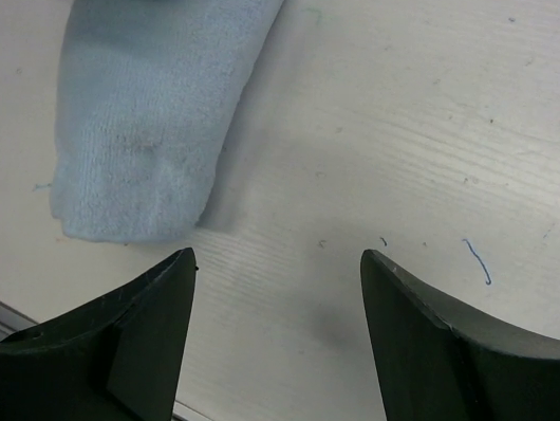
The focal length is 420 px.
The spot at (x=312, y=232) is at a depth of 8.5 inches.
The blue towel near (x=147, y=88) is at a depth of 7.0 inches.
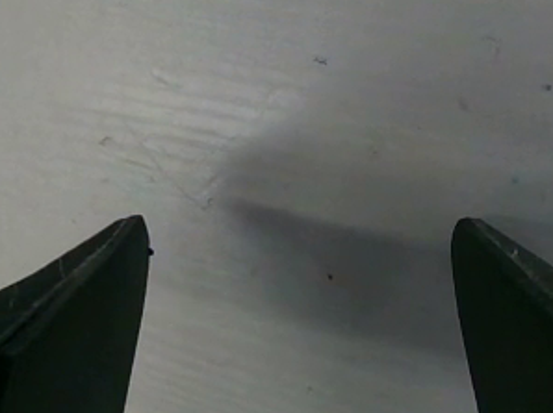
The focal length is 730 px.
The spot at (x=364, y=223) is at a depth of 6.2 inches.
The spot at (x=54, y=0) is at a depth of 6.6 inches.
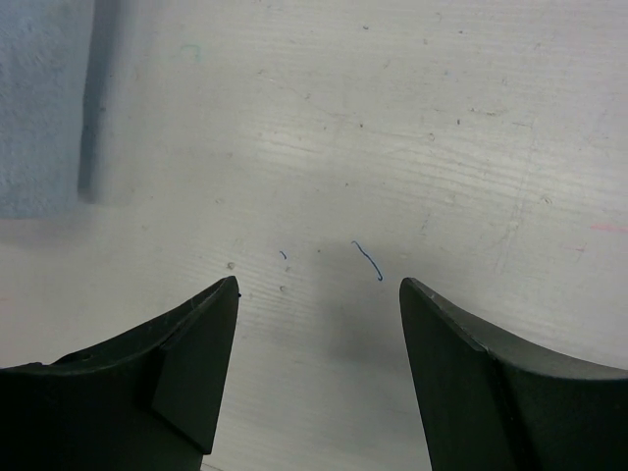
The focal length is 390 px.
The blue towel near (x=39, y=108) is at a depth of 7.4 inches.
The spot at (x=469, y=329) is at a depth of 3.7 inches.
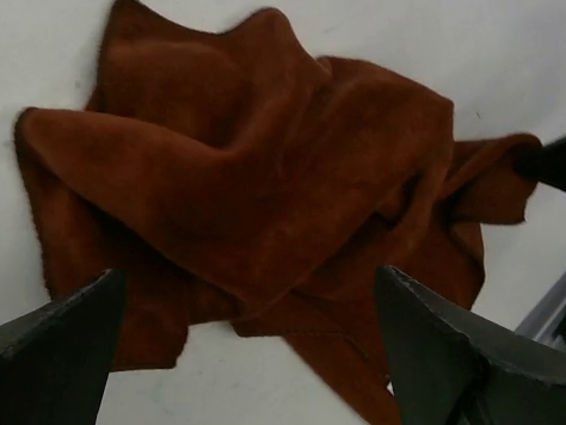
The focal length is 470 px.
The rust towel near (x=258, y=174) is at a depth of 9.3 inches.
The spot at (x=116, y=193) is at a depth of 8.5 inches.
